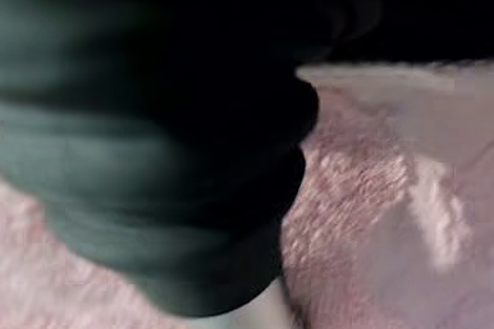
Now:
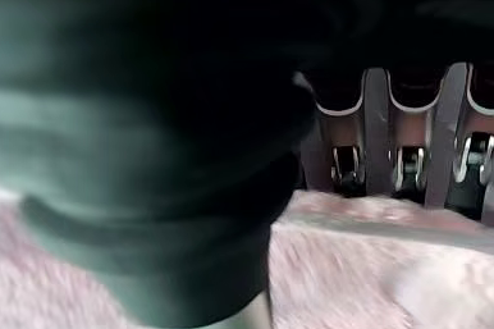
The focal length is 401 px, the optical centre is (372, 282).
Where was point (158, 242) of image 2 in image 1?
on the gripper
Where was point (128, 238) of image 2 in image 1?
on the gripper
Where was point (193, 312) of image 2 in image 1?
on the gripper
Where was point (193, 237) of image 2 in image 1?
on the gripper
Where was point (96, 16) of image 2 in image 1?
on the gripper
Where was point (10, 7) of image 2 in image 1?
on the gripper
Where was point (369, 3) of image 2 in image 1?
on the gripper
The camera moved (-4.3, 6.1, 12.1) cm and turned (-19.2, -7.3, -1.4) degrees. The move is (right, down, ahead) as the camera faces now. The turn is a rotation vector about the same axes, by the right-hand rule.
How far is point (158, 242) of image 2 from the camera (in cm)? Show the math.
Same point in image 1: it moves with the camera, so can't triangulate
Depth: about 6.2 cm
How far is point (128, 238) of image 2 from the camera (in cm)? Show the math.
Same point in image 1: it moves with the camera, so can't triangulate
Depth: about 6.1 cm
